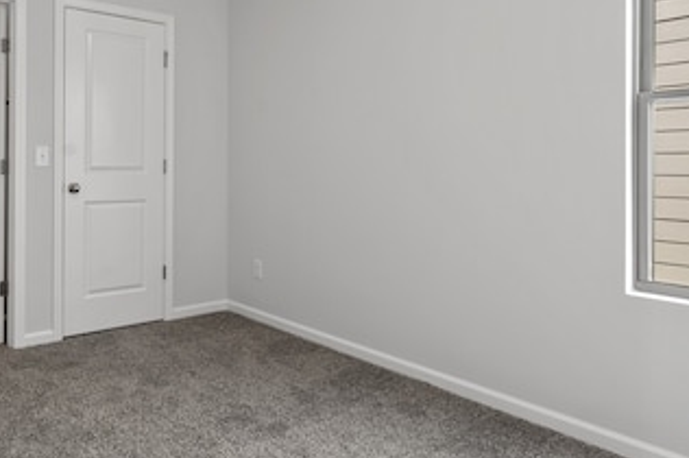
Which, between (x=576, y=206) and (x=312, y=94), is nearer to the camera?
(x=576, y=206)

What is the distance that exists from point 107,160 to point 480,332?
96.4 inches

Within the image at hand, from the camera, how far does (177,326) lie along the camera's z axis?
4.22m

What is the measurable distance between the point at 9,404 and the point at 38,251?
3.79ft

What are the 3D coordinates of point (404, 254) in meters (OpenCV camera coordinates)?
(0.28, 0.12, 3.50)

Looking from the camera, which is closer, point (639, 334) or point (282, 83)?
point (639, 334)

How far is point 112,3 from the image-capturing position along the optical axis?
12.6 ft

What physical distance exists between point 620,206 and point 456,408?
1132mm

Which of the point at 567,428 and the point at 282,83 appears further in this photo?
the point at 282,83

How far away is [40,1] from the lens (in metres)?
3.48

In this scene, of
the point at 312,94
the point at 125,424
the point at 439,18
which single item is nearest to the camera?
the point at 125,424

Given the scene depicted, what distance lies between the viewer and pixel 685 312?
258 cm

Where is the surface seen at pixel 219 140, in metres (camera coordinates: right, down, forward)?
(-0.94, -0.65, 4.58)

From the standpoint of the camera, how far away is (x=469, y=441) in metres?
2.78

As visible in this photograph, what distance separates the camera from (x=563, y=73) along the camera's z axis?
2801 millimetres

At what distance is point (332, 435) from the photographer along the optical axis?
2.73 meters

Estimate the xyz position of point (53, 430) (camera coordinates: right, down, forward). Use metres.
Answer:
(-1.20, 0.83, 2.53)

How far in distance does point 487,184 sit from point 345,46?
4.00 ft

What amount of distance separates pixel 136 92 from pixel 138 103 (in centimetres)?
8

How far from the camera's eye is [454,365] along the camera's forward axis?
3.32 meters

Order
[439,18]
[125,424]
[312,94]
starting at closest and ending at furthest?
[125,424]
[439,18]
[312,94]

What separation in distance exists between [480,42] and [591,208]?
897mm

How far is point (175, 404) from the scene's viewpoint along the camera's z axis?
2.91 metres
